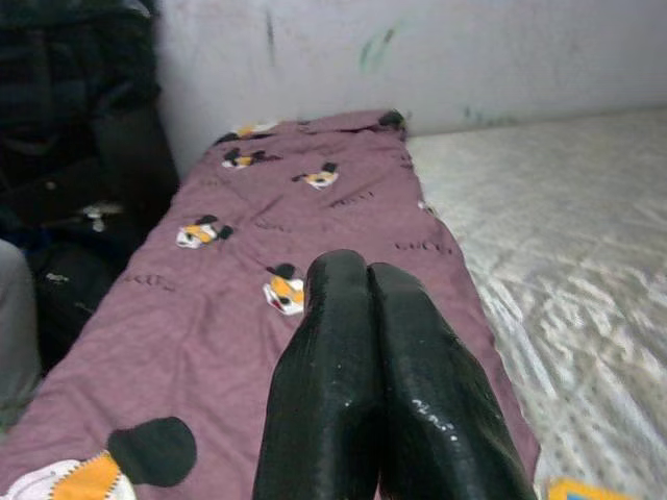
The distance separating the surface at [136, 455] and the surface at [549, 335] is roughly 53.2 cm.
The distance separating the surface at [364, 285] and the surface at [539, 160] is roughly 115.5 cm.
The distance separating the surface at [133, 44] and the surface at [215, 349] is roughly 86.5 cm.
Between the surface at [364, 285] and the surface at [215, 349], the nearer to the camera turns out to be the surface at [364, 285].
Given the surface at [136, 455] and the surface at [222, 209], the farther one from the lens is the surface at [222, 209].
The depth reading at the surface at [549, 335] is 56.6 cm.
